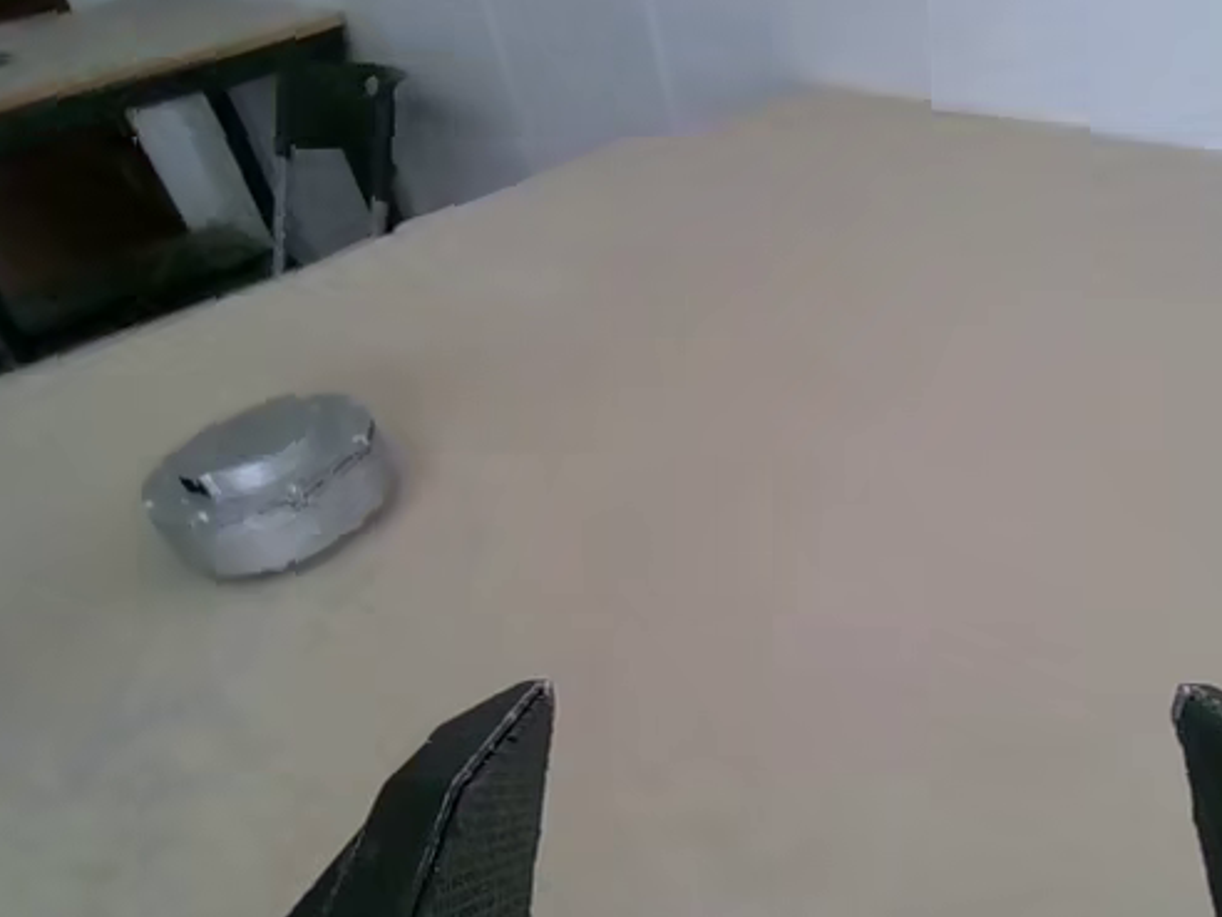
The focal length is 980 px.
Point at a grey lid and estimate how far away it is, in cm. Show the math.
Location: (262, 451)
Endpoints: (164, 536), (379, 440)
Size in the image = sqrt((379 - 164)^2 + (536 - 440)^2) = 235 px
Real size: about 9.2 cm
Distance from the camera = focal length * real size / size in the image = 980 * 9.2 / 235 = 38.4 cm
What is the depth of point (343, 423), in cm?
41.4
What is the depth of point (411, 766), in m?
0.086
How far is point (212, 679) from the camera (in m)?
0.355
